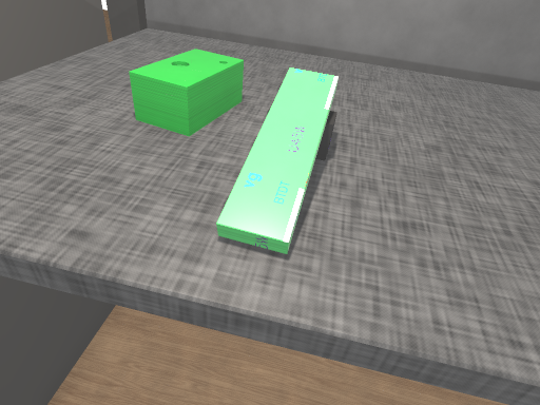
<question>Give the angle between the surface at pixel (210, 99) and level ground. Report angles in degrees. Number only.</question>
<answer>90</answer>
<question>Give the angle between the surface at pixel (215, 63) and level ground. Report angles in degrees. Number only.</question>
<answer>1</answer>
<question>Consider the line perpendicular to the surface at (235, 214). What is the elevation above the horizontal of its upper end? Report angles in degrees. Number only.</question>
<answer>74</answer>
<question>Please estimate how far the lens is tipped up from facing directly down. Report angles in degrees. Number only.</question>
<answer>53</answer>
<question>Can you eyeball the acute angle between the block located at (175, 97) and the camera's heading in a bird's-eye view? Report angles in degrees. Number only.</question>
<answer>19</answer>
